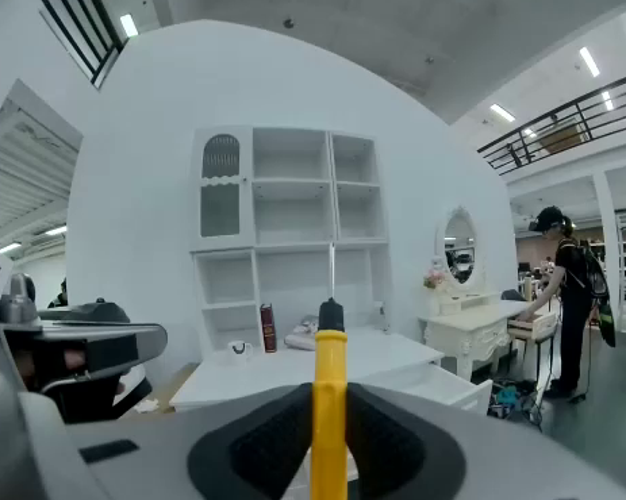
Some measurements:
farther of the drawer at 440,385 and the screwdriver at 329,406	the drawer
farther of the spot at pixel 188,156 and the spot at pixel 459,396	the spot at pixel 188,156
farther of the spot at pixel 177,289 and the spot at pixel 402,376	the spot at pixel 177,289
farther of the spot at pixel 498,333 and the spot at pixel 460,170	the spot at pixel 460,170
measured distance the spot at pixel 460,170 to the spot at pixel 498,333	1.48 m
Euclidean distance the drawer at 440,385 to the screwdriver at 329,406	0.83 m
